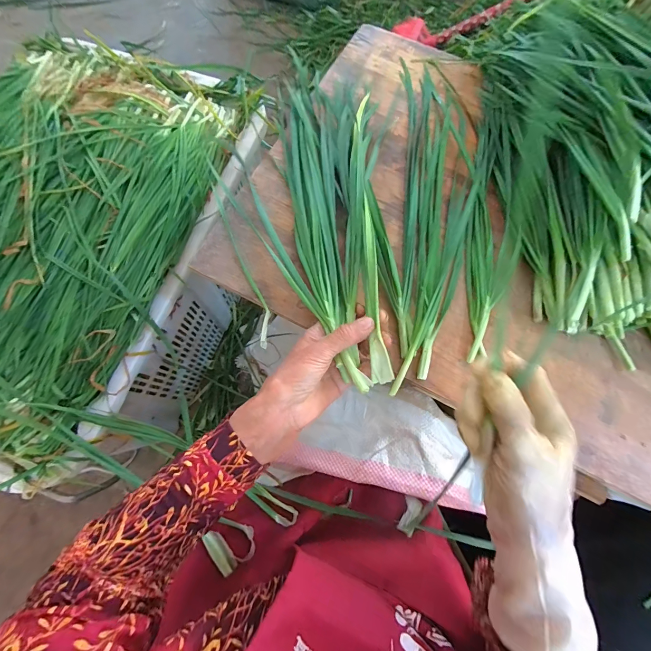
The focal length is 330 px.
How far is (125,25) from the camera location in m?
1.248

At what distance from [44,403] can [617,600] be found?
25.43 inches

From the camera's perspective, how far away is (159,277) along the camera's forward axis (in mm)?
432

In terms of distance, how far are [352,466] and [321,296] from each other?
0.181 metres

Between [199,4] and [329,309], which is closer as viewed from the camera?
[329,309]

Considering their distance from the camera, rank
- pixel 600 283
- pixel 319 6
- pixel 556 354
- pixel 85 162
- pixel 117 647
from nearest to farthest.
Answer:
pixel 117 647
pixel 600 283
pixel 556 354
pixel 85 162
pixel 319 6

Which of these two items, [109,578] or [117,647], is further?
[109,578]

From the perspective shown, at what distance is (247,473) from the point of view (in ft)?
0.852

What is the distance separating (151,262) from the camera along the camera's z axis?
1.398 ft

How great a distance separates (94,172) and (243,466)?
441 millimetres

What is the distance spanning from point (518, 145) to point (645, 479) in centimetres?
36.8

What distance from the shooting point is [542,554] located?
189 mm

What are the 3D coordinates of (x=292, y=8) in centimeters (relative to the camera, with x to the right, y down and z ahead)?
(-11.3, -108.7, 111.7)

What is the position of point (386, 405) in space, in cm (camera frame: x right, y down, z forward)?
(6.8, 8.9, 36.3)

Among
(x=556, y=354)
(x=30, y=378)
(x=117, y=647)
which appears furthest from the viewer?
(x=30, y=378)

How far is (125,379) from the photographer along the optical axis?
417 mm

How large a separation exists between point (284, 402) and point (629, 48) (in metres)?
0.489

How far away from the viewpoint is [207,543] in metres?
0.353

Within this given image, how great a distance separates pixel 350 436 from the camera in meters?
0.371

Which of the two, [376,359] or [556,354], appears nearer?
[376,359]

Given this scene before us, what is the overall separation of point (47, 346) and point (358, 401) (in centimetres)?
37.4

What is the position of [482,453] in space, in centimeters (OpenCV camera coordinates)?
(10.3, 8.4, 21.4)

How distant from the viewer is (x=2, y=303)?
1.276ft
